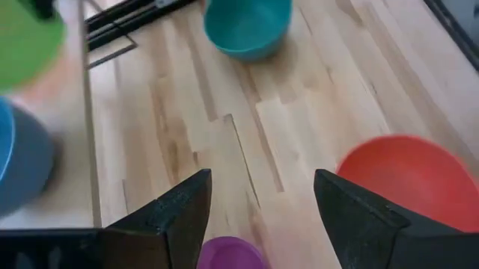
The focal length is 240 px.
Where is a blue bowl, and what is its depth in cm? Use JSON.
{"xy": [247, 23], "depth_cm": 45.1}
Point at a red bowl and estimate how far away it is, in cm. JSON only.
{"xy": [398, 165], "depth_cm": 32.6}
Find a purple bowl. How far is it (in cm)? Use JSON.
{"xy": [228, 252], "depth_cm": 36.5}
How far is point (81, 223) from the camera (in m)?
0.272
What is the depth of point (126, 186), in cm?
43.9
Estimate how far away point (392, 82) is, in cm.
37.2
